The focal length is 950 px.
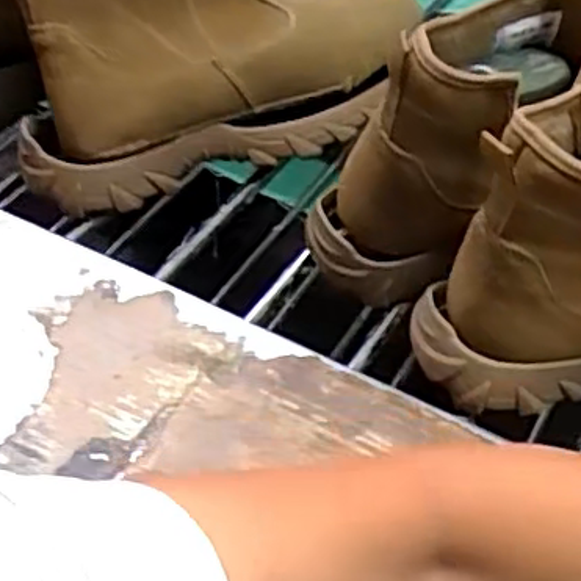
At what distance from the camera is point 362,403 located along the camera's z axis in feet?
1.639

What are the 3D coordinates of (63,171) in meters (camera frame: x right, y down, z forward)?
(-0.143, -0.075, 0.618)

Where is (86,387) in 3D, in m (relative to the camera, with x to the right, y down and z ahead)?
(-0.105, 0.051, 0.504)

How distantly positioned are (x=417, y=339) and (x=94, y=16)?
0.921ft

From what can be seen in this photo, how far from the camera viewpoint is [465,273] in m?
0.510

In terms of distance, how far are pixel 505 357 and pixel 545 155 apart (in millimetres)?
127

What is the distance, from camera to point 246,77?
2.171ft

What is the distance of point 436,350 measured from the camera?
528 mm

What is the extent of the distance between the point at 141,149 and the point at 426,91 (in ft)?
0.706

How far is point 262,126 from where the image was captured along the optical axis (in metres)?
0.658

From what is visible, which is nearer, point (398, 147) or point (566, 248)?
point (566, 248)

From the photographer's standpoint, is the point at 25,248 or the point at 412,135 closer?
the point at 412,135

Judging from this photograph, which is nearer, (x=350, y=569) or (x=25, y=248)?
(x=350, y=569)

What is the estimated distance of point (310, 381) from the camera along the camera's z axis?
0.509m

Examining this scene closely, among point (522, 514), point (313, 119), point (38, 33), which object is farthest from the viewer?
point (313, 119)

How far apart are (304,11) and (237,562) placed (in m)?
0.483

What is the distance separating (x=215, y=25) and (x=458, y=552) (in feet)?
1.303

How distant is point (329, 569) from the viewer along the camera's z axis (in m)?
0.295

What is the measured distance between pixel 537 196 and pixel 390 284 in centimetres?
14.6

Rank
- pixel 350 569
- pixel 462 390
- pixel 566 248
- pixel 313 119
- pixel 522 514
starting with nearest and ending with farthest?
1. pixel 350 569
2. pixel 522 514
3. pixel 566 248
4. pixel 462 390
5. pixel 313 119

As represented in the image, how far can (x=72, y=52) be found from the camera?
602mm

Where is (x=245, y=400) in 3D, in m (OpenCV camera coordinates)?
(-0.024, 0.058, 0.504)

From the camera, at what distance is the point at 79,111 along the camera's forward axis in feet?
2.012
